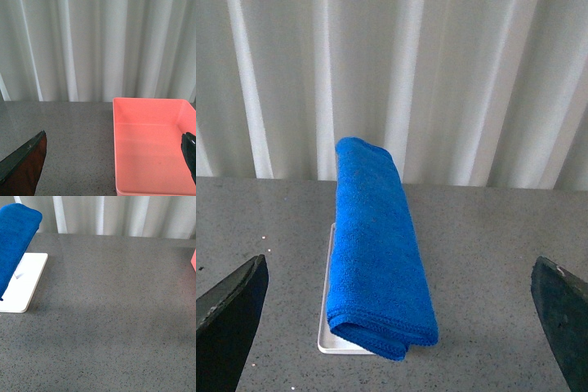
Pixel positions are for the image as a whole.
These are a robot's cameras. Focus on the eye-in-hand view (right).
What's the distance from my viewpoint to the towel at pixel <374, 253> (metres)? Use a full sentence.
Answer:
The distance from the camera to the towel at pixel <374, 253> is 0.335 metres.
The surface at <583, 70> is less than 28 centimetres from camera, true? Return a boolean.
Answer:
false
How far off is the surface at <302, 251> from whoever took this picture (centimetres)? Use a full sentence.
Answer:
From the lens, the surface at <302, 251> is about 51.2 centimetres away.
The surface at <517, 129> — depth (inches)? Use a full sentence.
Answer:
The z-distance from the camera to the surface at <517, 129> is 28.4 inches.
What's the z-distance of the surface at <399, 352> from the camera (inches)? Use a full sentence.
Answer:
The distance between the lens and the surface at <399, 352> is 11.6 inches.
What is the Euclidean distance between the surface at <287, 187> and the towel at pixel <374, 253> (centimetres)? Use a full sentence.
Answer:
Going straight from the surface at <287, 187> to the towel at pixel <374, 253> covers 42.9 centimetres.
